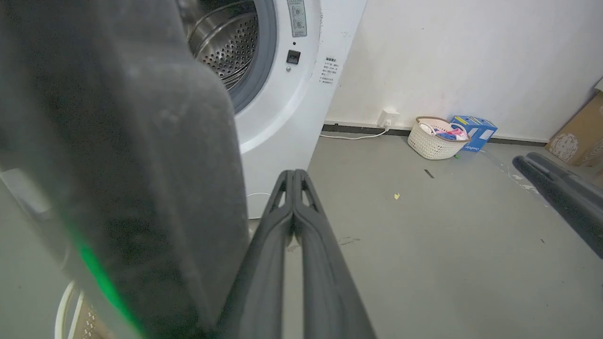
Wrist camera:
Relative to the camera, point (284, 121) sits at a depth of 46.4 cm.
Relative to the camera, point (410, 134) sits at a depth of 131.2 cm.
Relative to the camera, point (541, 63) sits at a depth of 126.5 cm.
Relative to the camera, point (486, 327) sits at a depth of 61.6 cm.
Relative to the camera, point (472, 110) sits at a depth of 138.1 cm.
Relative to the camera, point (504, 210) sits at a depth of 104.9 cm.
